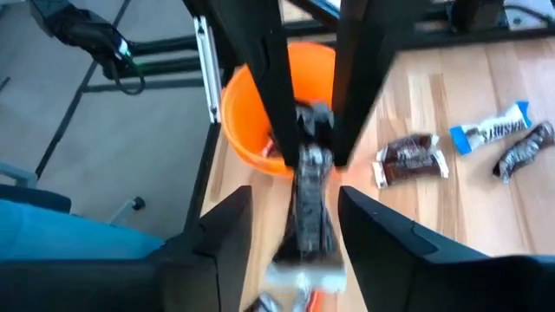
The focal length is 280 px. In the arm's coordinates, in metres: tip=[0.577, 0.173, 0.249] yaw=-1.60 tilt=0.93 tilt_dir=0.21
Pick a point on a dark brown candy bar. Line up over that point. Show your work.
Dark brown candy bar: pixel (519, 156)
Spot straight below the gripper: (303, 202)
Offset right in the image ≈ 0.190 m
Offset up in the image ≈ 0.112 m
Image right, in the arm's axes = (cos(yaw), sin(yaw)) = (cos(-1.60), sin(-1.60)) = (-0.029, -1.000)
Image up, in the arm's axes = (-sin(yaw), cos(yaw)) = (1.000, -0.029)
Move = offset right * image right + offset up * image up = 0.190 * (-0.029, -1.000) + 0.112 * (1.000, -0.029) = (0.106, -0.193) m
Target = tip + move = (0.577, 0.173) + (0.106, -0.193) = (0.683, -0.020) m
Length of the move = sqrt(0.106^2 + (-0.193)^2) = 0.220 m
Lined up before moving (within 0.02 m)? 0.220 >= 0.02, so no
